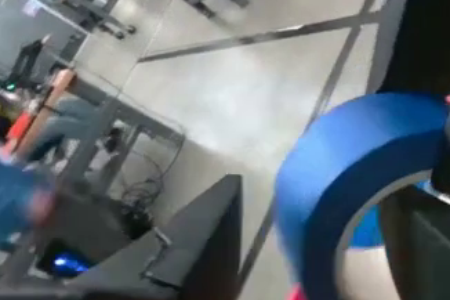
Determine the left-right offset of the pale core at (x=366, y=267) from the fingertips.
Answer: Right by 1.3cm
Up or down relative to the camera picture to get the arm pointing at the pale core at (x=366, y=267)?
Answer: Down
